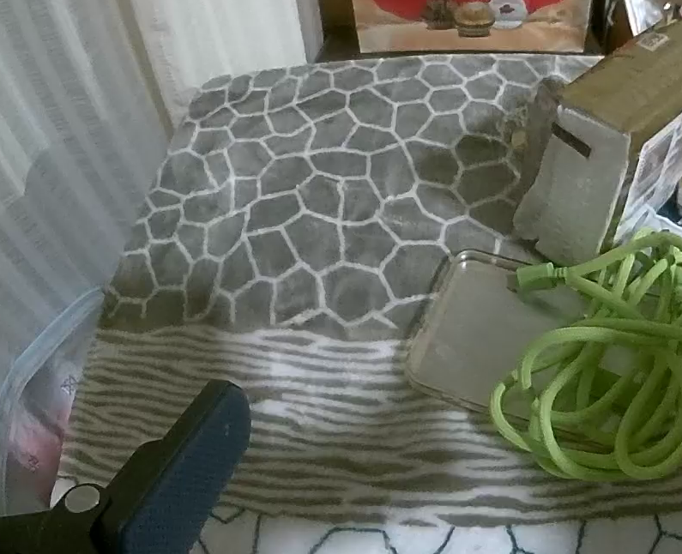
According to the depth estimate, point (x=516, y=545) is 179 mm from the camera.
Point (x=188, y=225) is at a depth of 316 mm.
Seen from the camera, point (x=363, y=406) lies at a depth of 229 mm.
